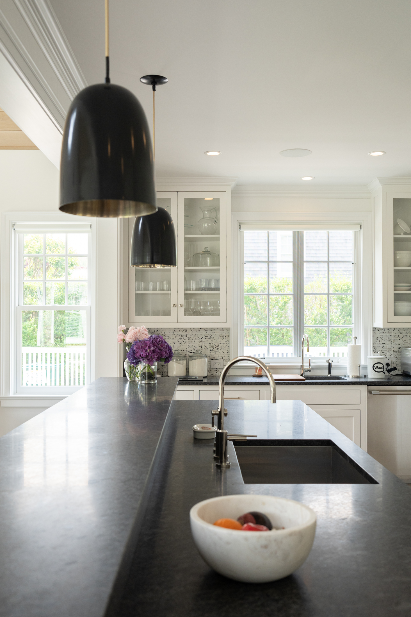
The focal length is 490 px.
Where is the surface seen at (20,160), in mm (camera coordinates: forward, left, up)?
(4155, 1583, 1266)

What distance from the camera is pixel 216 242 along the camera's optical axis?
440 cm

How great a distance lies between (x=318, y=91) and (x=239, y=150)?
103 cm

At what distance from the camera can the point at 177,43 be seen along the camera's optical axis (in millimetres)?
2180

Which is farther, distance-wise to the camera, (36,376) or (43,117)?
(36,376)

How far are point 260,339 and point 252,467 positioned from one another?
268cm

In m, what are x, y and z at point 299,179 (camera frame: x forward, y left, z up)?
(4.47, -0.86, 1.18)

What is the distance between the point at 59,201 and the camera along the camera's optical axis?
1.06 m

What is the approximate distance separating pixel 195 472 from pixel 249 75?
6.35 ft

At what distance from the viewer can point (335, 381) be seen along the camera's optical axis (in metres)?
4.20

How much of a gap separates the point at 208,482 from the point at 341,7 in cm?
187

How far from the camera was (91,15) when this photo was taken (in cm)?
198

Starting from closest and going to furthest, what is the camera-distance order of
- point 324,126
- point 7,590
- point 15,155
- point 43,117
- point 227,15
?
1. point 7,590
2. point 227,15
3. point 43,117
4. point 324,126
5. point 15,155

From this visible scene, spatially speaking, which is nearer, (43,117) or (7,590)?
(7,590)

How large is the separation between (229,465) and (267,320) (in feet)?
10.3

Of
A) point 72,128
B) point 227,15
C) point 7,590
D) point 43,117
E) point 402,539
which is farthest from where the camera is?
point 43,117

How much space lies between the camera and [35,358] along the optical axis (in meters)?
4.27

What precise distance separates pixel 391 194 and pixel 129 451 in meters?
3.84

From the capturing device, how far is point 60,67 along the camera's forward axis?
2.29m

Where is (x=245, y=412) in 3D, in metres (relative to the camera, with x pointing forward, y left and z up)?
(2.73, -0.22, -0.59)

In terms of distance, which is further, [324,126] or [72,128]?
[324,126]

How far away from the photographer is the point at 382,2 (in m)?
1.91

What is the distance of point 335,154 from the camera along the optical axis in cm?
375
